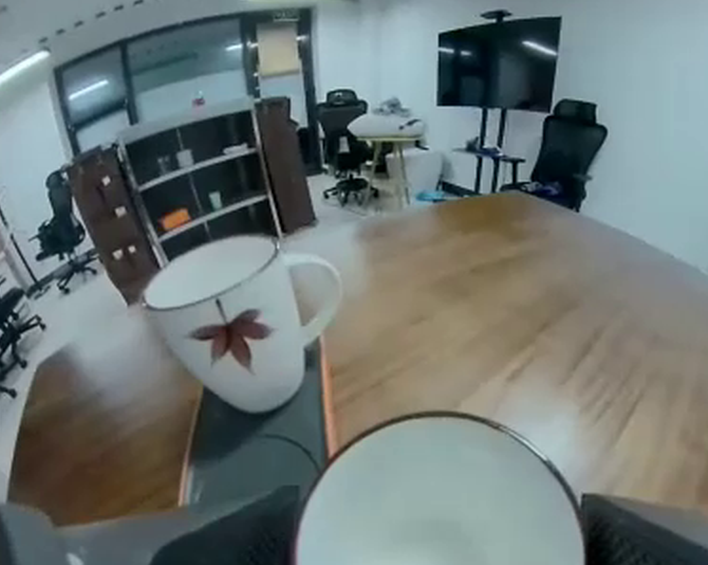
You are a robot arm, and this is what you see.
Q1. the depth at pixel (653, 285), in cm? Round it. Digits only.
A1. 28

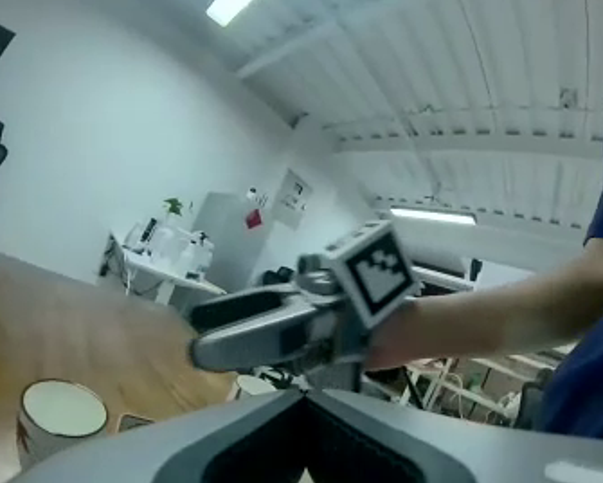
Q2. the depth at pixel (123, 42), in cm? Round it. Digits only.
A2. 189

